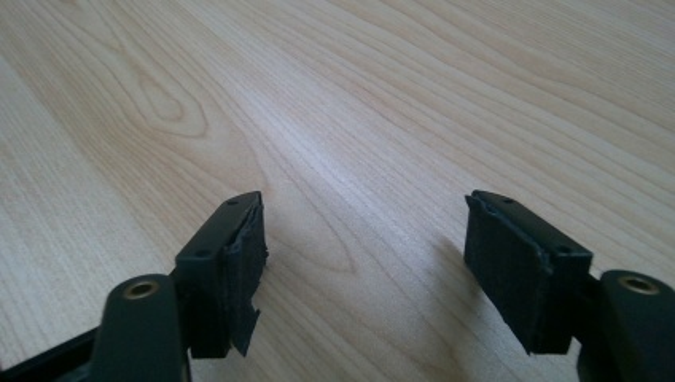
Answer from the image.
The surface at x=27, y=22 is 0.0 centimetres above the tabletop.
